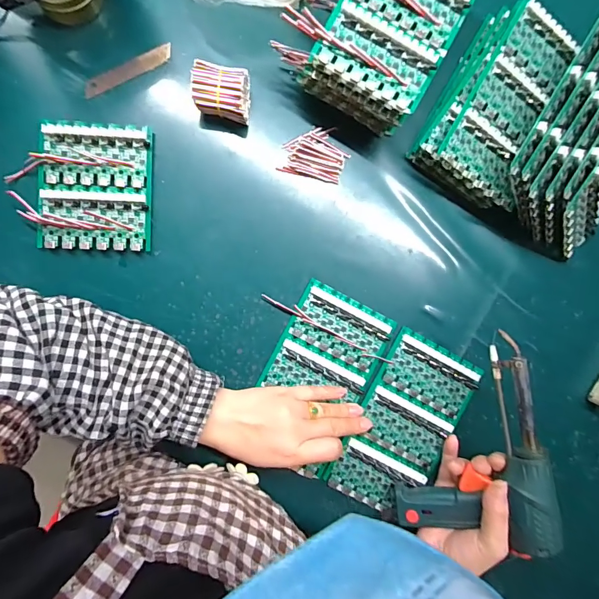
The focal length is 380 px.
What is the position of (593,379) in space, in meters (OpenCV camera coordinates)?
(0.336, 0.092, 0.430)

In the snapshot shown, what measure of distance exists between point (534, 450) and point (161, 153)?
0.456 metres

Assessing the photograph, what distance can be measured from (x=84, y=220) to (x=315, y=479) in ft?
1.158

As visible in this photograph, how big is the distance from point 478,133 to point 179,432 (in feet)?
1.329

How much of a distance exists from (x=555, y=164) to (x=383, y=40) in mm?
196

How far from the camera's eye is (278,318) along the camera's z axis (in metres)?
0.400

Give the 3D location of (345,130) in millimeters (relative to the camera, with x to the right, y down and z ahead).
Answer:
(49, -182, 407)

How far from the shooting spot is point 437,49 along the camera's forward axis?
338 millimetres

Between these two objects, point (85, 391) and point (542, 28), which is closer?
point (85, 391)

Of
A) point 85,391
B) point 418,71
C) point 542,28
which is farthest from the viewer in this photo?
point 542,28

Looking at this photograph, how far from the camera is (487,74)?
376mm

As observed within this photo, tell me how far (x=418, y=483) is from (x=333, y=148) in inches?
14.55

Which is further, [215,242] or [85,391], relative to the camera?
[215,242]

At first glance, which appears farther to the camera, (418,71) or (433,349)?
(433,349)

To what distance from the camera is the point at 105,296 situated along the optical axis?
0.376 m

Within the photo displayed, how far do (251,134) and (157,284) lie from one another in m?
0.188

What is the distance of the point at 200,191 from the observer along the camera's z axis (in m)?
0.390

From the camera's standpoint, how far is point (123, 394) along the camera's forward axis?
12.24 inches

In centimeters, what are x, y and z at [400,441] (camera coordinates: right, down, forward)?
(10.9, 15.4, 40.8)

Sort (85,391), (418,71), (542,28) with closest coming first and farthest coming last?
(85,391), (418,71), (542,28)

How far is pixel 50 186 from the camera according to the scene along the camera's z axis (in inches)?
14.43

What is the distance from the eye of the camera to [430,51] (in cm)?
33.7

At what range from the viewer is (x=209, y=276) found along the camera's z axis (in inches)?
15.46
